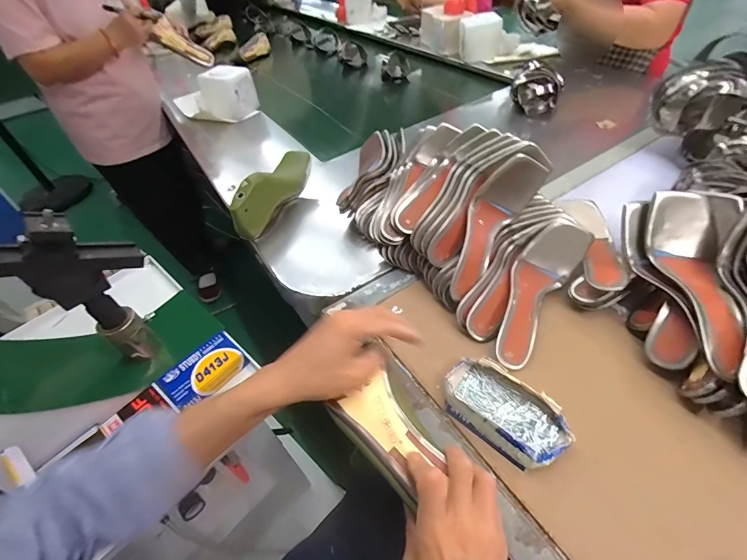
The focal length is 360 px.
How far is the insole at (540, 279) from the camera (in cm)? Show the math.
Opposite edges: (574, 222), (499, 362)
Physical size ≈ 21.9 cm
Apparent size = √((574 − 499)² + (362 − 222)²) = 159 px
Depth = focal length × physical size ÷ apparent size = 360 × 21.9 ÷ 159 = 49.6 cm
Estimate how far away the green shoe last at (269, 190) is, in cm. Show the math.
Opposite edges: (308, 153), (235, 229)
Physical size ≈ 20.8 cm
Apparent size = √((308 − 235)² + (229 − 153)²) = 105 px
Depth = focal length × physical size ÷ apparent size = 360 × 20.8 ÷ 105 = 71.3 cm
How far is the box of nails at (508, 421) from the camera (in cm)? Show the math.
Opposite edges: (452, 369), (562, 453)
Physical size ≈ 15.9 cm
Apparent size = √((562 − 452)² + (453 − 369)²) = 138 px
Depth = focal length × physical size ÷ apparent size = 360 × 15.9 ÷ 138 = 41.5 cm
